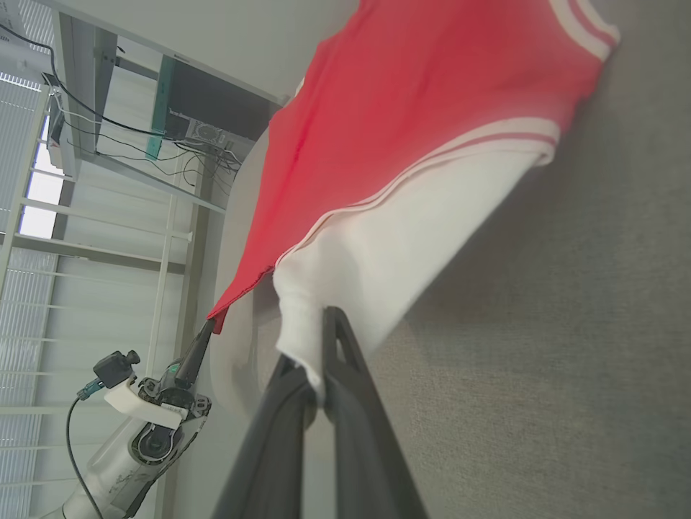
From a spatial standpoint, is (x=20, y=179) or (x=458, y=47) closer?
(x=458, y=47)

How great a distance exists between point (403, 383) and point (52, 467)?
7.740ft

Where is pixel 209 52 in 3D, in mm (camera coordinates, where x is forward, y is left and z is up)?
(722, 287, 436)

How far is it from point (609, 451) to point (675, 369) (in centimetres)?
3.9

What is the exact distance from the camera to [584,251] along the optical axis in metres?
0.153

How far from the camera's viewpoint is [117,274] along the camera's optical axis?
6.260 feet

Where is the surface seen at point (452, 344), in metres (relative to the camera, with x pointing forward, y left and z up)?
(0.200, -0.058, -0.046)

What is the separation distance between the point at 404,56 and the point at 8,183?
7.403ft

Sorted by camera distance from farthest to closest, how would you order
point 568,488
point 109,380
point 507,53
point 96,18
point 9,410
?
point 9,410
point 96,18
point 109,380
point 507,53
point 568,488

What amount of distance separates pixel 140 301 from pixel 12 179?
900 millimetres

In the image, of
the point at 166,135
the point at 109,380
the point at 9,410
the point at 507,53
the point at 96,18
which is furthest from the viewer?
the point at 9,410

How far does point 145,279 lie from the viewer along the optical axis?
197.8cm

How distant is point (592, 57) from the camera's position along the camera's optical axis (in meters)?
0.159

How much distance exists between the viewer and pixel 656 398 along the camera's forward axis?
0.130 m

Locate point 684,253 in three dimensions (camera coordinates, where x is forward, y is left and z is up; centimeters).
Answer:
(12.8, -11.7, 0.2)

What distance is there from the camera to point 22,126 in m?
1.681

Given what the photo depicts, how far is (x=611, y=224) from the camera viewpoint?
14.7cm

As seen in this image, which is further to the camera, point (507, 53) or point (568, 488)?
point (507, 53)

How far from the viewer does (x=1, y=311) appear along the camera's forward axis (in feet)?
5.330

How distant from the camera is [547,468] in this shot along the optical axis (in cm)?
15.6

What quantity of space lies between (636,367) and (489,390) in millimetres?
63

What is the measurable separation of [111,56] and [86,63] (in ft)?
0.928

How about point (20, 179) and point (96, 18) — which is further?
point (20, 179)
